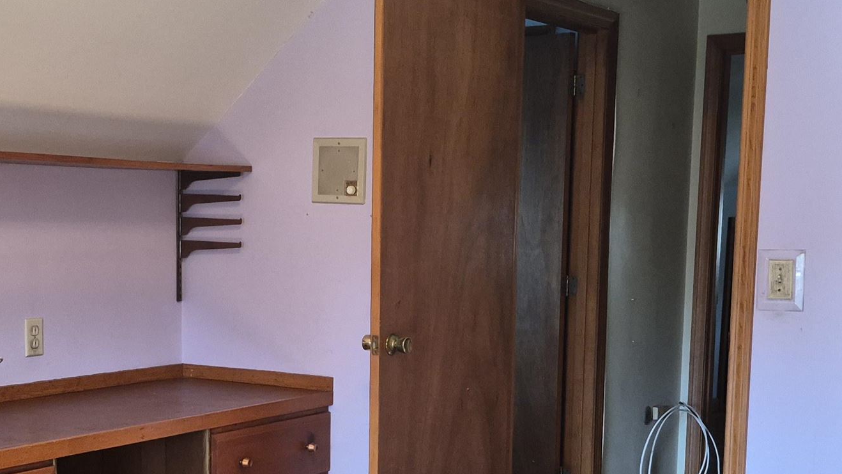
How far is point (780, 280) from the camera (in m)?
3.845
